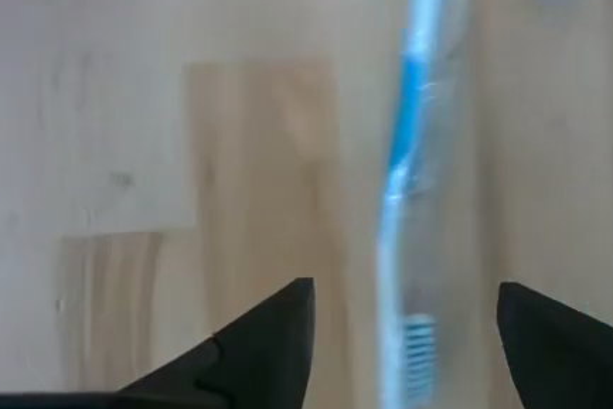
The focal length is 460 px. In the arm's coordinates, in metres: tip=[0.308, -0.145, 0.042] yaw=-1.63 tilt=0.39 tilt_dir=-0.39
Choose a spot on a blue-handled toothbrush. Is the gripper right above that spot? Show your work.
Blue-handled toothbrush: at (390, 258)
Spot straight below the gripper: (383, 283)
Error right in the image: about 0.003 m
Error up in the image: about 0.008 m
Image right, in the arm's axes = (cos(yaw), sin(yaw)) = (cos(-1.63), sin(-1.63)) = (-0.059, -0.998)
Image up, in the arm's axes = (-sin(yaw), cos(yaw)) = (0.998, -0.059)
Move = error right * image right + error up * image up = 0.003 * (-0.059, -0.998) + 0.008 * (0.998, -0.059) = (0.008, -0.003) m
Target = tip + move = (0.308, -0.145) + (0.008, -0.003) = (0.316, -0.148) m
Length of the move = sqrt(0.008^2 + (-0.003)^2) = 0.009 m
Lined up (within 0.02 m)? 0.009 < 0.02, so yes
